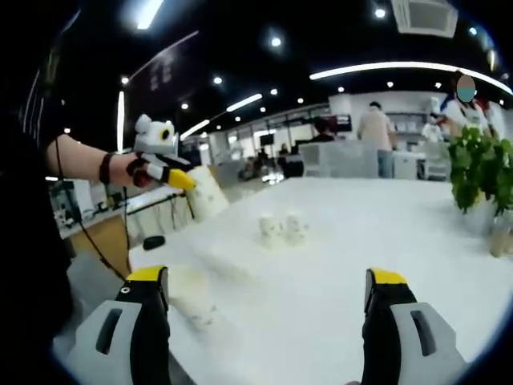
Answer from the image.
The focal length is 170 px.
Relative to the camera, the cup sits at a depth of twenty-seven centimetres.
Side to side, the width of the cup is about six centimetres.
